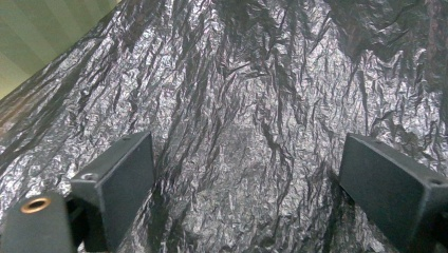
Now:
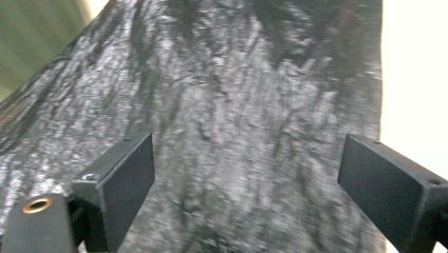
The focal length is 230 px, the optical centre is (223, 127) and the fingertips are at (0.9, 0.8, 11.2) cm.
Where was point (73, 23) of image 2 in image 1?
out of view
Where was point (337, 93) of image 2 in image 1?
[440, 93]
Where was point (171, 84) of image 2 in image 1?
[225, 75]
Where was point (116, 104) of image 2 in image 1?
[158, 98]
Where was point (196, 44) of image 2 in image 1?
[252, 28]
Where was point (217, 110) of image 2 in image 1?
[283, 109]
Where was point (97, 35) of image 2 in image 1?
[135, 11]
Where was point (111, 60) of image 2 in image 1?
[150, 43]
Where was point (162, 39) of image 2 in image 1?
[211, 20]
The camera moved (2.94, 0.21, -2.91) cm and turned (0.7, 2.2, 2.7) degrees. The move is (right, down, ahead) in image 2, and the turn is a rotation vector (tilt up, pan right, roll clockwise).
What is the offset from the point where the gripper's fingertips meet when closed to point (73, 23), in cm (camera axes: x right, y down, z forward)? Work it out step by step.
In image 1: out of view, so can't triangulate
Depth by eye ~ 16.9 cm
Right of the camera = (x - centre x) * depth / focal length = (73 - 223) * 16.9 / 230 = -11.0 cm
Down from the camera = (y - centre y) * depth / focal length = (23 - 127) * 16.9 / 230 = -7.6 cm
Offset = (right, down, depth) - fingertips = (-11.0, -7.6, 16.9) - (0.9, 0.8, 11.2) = (-11.9, -8.4, 5.7) cm
Between the fingers? no
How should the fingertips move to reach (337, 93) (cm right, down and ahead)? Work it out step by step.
In image 1: (440, 93)
Lens distortion: small
Corrected for the turn = (440, 93) rotated by (-0.7, -2.2, -2.7) degrees = (422, 87)
Parallax in x = 422 - 337 = 85 px
Pixels from centre = 422 - 223 = 199 px
Depth = (focal length * move right - pixels from centre * move ahead) / parallax = (230 * 2.94 - 199 * (-2.91)) / 85 = (676.2 - (-579.09)) / 85 = 1255.29 / 85 = 14.8 cm
Right of the camera = (x - centre x) * depth / focal length = (337 - 223) * 14.8 / 230 = 7.3 cm
Down from the camera = (y - centre y) * depth / focal length = (93 - 127) * 14.8 / 230 = -2.2 cm
Offset = (right, down, depth) - fingertips = (7.3, -2.2, 14.8) - (0.9, 0.8, 11.2) = (6.4, -3.0, 3.6) cm
Between the fingers? no
